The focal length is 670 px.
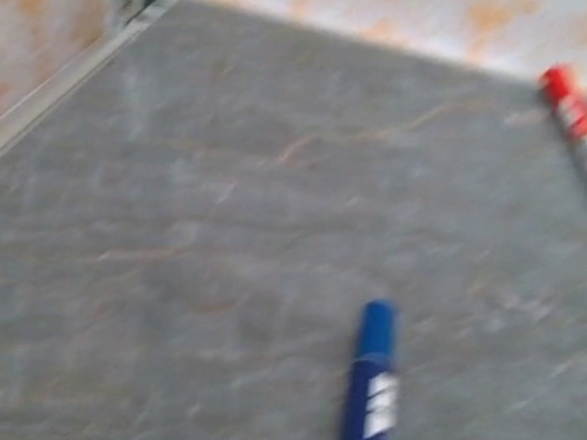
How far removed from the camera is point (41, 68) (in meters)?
0.50

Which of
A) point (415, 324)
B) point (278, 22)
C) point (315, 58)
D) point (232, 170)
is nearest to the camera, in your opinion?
point (415, 324)

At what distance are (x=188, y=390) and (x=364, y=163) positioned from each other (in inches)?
7.30

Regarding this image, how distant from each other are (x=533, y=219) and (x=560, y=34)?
190mm

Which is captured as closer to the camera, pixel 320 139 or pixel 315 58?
pixel 320 139

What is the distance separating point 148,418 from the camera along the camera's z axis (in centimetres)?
25.9

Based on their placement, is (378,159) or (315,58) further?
(315,58)

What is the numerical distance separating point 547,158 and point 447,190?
0.08 meters

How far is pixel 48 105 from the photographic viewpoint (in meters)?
0.42

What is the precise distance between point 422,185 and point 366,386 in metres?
0.16

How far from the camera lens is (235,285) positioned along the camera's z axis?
0.32 m

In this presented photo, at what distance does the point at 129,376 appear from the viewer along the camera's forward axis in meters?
0.27

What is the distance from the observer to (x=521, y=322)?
32.1 cm

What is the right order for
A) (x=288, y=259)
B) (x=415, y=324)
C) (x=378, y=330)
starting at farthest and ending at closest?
(x=288, y=259) > (x=415, y=324) > (x=378, y=330)

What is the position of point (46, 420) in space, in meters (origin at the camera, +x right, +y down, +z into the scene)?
(-0.098, 0.080, 0.253)

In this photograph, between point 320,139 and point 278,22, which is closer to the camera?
point 320,139

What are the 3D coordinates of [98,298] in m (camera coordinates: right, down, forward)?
(-0.090, 0.036, 0.301)

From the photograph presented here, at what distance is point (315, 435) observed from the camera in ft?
0.86

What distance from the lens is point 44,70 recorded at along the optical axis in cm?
51.0

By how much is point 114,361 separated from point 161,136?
0.16 m

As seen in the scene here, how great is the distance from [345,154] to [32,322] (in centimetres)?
20.6

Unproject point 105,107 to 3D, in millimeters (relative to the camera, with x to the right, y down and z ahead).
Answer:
(-118, -71, 413)

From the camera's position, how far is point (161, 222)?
34.3cm
